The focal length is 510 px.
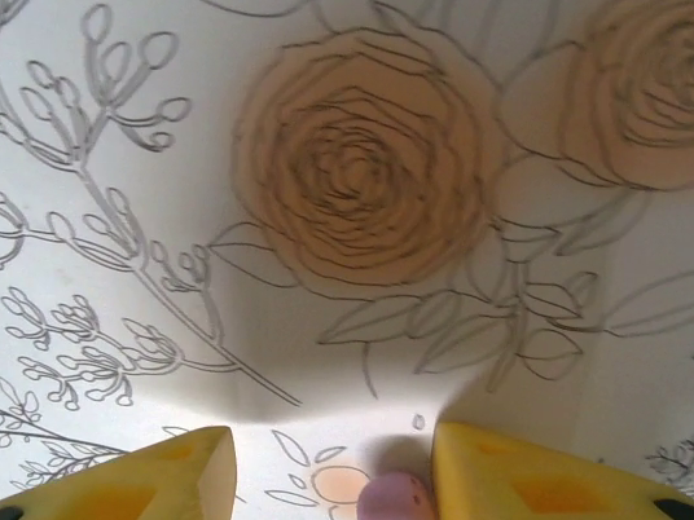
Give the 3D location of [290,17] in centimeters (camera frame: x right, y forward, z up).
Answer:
(-0.7, 6.6, 3.2)

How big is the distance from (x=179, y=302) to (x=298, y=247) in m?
0.026

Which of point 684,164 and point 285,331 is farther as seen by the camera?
point 285,331

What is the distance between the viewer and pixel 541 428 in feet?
0.290

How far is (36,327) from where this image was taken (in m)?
0.099

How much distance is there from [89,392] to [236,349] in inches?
1.49

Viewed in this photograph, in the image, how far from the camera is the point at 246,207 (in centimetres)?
7.9

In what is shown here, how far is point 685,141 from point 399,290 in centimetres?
4.3

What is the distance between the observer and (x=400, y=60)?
6.6cm

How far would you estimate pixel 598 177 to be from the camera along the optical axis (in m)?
0.069

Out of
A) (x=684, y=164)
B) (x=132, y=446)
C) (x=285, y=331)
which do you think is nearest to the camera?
(x=684, y=164)

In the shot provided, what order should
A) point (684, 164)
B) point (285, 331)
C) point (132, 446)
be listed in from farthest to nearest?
point (132, 446), point (285, 331), point (684, 164)

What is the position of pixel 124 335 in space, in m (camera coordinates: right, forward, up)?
(-0.043, 0.095, -0.015)

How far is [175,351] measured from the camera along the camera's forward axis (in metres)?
0.095

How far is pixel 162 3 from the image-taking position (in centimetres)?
6.8

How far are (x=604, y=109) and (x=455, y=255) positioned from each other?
0.028 meters

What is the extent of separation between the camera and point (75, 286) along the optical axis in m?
0.092

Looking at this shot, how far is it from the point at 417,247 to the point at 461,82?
0.025m

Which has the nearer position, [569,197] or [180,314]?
[569,197]

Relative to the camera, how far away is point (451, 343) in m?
0.084

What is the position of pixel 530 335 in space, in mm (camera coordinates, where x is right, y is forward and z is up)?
(29, 81, -12)

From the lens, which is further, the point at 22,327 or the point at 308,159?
the point at 22,327

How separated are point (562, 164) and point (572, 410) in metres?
0.042
